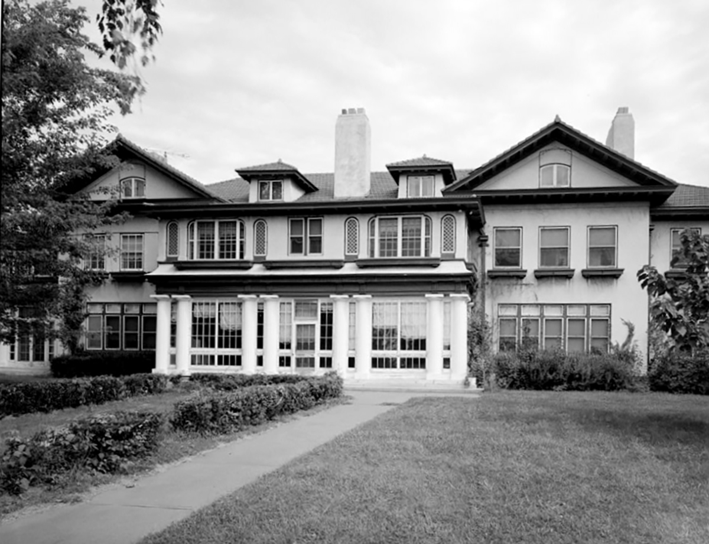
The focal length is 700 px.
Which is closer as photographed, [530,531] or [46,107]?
[46,107]

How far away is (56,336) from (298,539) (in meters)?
14.3

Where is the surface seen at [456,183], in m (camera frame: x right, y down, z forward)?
(3.68, -3.18, 25.31)

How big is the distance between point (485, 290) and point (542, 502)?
18978 mm

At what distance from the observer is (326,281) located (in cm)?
2375

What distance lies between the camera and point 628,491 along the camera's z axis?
25.6 ft

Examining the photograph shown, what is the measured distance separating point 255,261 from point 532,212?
1025 centimetres

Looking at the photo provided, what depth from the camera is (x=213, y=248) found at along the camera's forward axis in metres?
25.1

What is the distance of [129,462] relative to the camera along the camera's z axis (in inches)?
364

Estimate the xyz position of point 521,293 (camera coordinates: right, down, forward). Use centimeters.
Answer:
(613, 78, 2578)

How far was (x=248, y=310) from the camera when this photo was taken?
24234 millimetres

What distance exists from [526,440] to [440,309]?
11660 mm

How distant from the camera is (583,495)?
7.57m

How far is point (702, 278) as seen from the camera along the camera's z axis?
12250 mm

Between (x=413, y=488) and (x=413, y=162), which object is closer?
(x=413, y=488)

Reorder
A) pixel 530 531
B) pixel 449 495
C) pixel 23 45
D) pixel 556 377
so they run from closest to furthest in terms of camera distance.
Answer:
1. pixel 23 45
2. pixel 530 531
3. pixel 449 495
4. pixel 556 377

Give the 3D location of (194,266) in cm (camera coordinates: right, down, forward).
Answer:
(-568, -21, 2483)

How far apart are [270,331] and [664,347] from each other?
1277cm

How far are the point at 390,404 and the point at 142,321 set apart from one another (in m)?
13.9

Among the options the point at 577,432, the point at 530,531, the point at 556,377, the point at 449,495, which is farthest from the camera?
the point at 556,377

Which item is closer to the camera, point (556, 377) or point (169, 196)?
point (556, 377)

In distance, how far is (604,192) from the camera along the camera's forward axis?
80.4 ft

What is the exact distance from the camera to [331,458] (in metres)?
9.80
